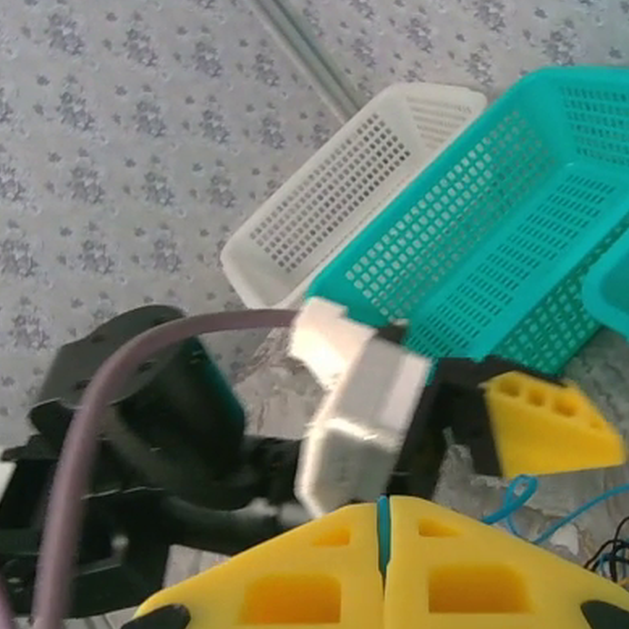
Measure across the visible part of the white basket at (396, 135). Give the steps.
Real size ≈ 35.8 cm
Opposite edges: (239, 295), (441, 86)
Size in the image = √((441 − 239)² + (295 − 86)²) = 291 px
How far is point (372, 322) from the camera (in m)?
0.668
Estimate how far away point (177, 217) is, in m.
0.829
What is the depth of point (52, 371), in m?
0.256
